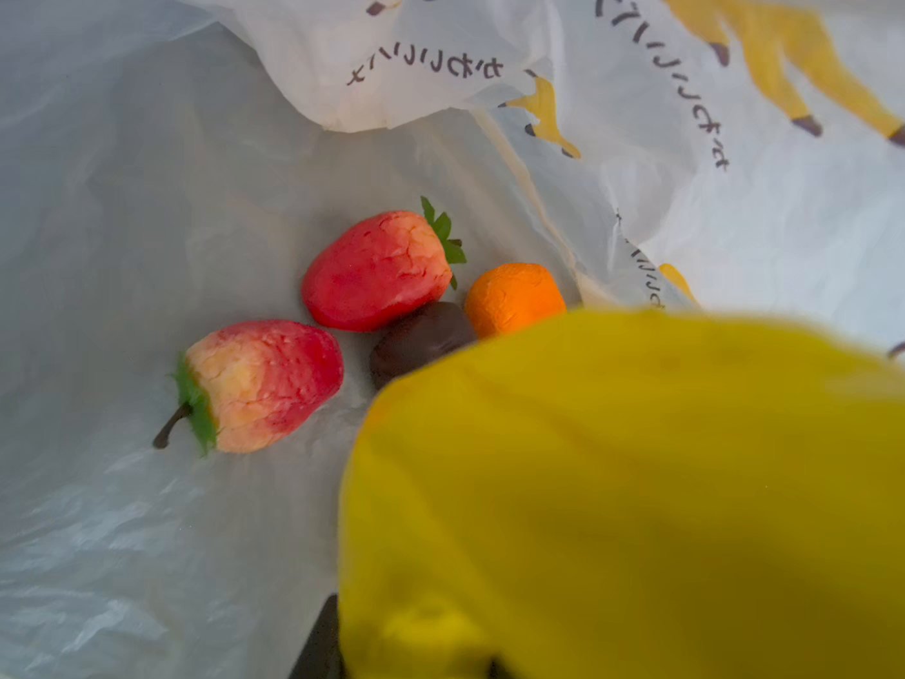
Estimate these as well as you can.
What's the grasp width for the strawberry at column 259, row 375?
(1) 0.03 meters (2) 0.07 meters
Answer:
2
